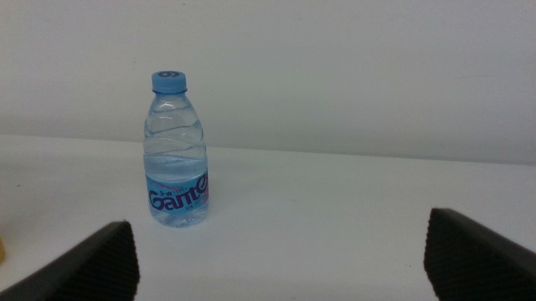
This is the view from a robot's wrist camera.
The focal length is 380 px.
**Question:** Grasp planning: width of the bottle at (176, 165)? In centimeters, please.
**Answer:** Best guess: 6.4 centimeters.

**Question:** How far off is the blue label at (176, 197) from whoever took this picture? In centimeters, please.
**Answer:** Estimated at 40.7 centimeters.

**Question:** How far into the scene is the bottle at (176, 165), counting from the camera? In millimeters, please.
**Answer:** 395 millimeters, roughly.

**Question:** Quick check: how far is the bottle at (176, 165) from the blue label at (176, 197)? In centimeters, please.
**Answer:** The distance is about 3.7 centimeters.

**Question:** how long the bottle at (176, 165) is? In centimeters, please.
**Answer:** Approximately 17.1 centimeters.

